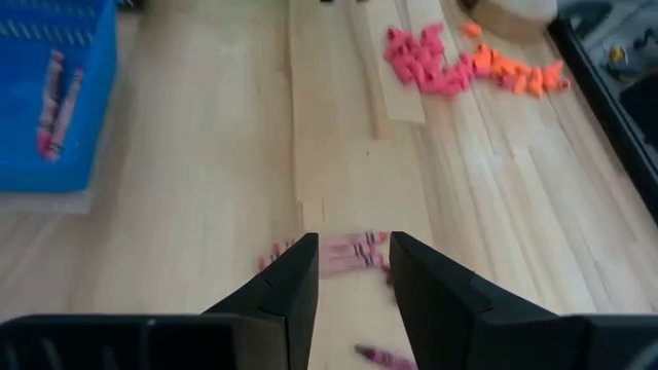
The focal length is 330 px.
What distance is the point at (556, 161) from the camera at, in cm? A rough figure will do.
36 centimetres
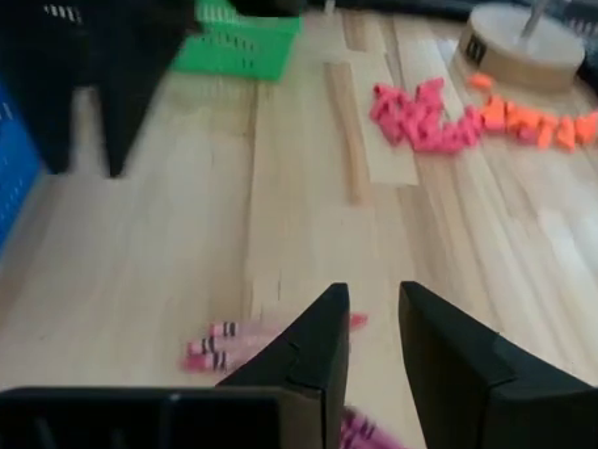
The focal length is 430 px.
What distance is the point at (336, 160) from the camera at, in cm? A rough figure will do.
35 centimetres
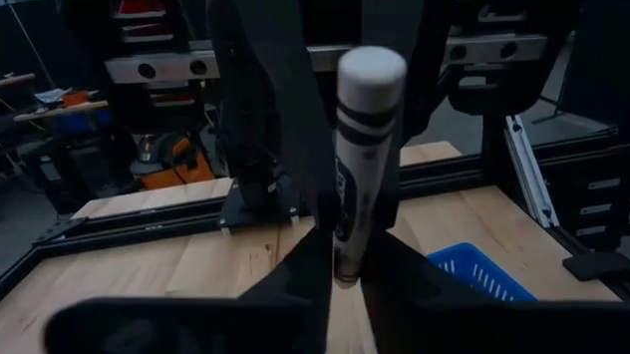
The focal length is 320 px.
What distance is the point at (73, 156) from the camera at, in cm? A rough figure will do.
239 centimetres
